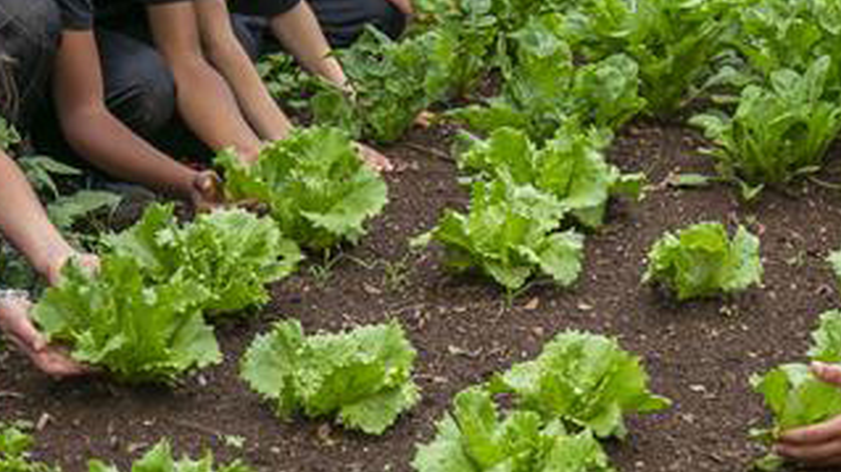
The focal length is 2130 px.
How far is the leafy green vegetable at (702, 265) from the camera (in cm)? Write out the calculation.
Edge pixels: (643, 270), (762, 259)
Actual size ~ 25.9 cm
Size in pixels = sqrt((762 - 643)**2 + (270 - 259)**2) = 120 px
Depth = focal length * actual size / size in pixels = 2130 * 25.9 / 120 = 459.7 cm
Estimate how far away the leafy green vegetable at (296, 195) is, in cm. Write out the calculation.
Edge pixels: (223, 189), (388, 189)
Actual size ~ 37.9 cm
Size in pixels = 388 - 223 = 165 px
Depth = focal length * actual size / size in pixels = 2130 * 37.9 / 165 = 489.3 cm
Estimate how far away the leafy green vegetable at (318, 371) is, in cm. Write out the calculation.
Edge pixels: (240, 374), (416, 377)
Actual size ~ 34.1 cm
Size in pixels = sqrt((416 - 240)**2 + (377 - 374)**2) = 176 px
Depth = focal length * actual size / size in pixels = 2130 * 34.1 / 176 = 412.7 cm
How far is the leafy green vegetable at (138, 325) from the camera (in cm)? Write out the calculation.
Edge pixels: (38, 298), (221, 359)
Actual size ~ 37.4 cm
Size in pixels = sqrt((221 - 38)**2 + (359 - 298)**2) = 193 px
Depth = focal length * actual size / size in pixels = 2130 * 37.4 / 193 = 412.8 cm
